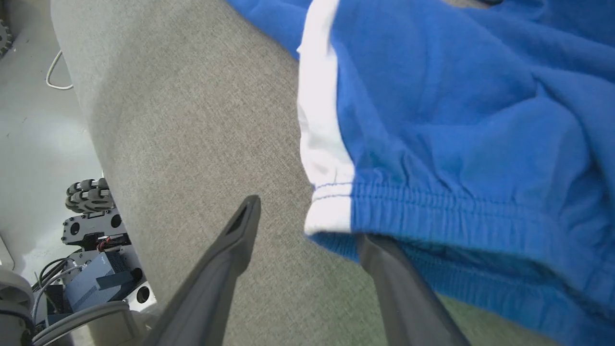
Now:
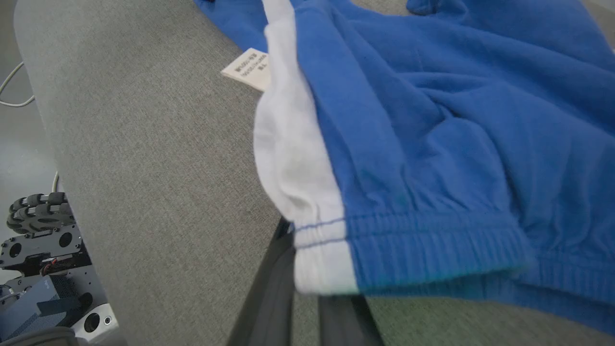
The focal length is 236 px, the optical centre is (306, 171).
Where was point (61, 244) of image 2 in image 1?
[113, 224]
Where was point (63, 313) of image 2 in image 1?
[118, 286]
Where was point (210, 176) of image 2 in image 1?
[240, 194]
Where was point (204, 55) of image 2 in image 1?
[231, 57]
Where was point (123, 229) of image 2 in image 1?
[162, 238]
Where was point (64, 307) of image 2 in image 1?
[119, 281]
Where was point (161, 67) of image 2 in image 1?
[188, 71]
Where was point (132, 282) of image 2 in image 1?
[173, 288]
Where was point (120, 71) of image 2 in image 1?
[149, 74]
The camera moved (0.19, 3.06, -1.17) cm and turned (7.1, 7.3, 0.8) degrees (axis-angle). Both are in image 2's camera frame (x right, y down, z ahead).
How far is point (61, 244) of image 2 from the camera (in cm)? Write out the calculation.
Same point in image 1: (113, 224)
Lens distortion: too large to triangulate
Depth ≈ 37.1 cm
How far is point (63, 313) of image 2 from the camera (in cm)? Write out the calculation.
Same point in image 1: (118, 286)
Lens distortion: too large to triangulate
Depth ≈ 32.4 cm
